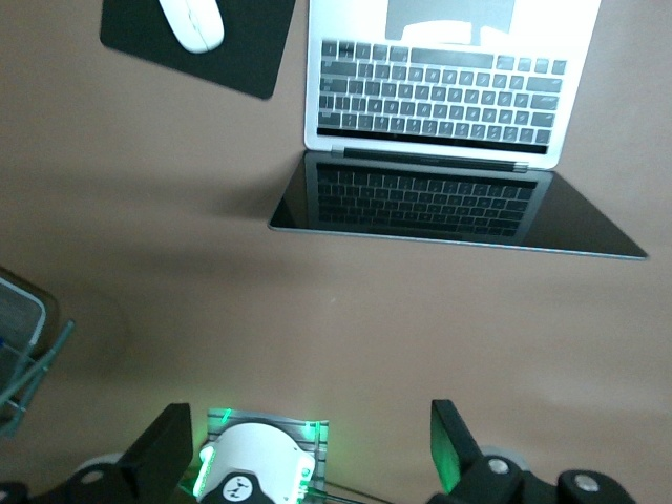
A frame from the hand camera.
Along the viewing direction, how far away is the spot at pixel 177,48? 46.2cm
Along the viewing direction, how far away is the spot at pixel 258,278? 56.0cm
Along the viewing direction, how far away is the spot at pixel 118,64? 47.2cm
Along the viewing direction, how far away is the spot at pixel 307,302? 56.9cm
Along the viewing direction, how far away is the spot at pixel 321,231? 31.5cm
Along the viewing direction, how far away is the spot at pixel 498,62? 44.5cm
